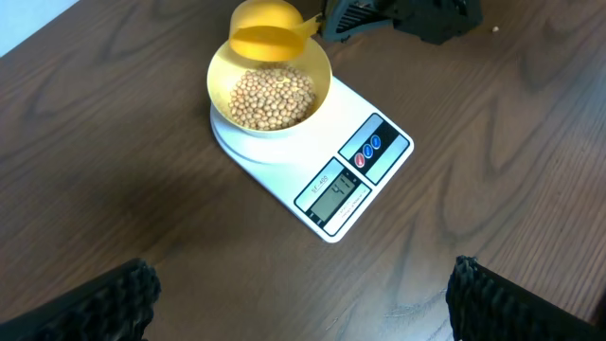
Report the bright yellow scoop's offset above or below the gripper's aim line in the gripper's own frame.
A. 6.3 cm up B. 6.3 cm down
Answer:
A
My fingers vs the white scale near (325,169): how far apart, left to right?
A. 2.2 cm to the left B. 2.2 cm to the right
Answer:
B
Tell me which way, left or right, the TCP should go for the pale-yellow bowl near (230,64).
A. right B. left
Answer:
B
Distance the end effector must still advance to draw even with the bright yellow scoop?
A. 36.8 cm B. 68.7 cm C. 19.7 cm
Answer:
C
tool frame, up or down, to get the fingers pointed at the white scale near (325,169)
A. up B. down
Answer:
B
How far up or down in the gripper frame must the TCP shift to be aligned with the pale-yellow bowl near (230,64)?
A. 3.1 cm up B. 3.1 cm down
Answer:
A
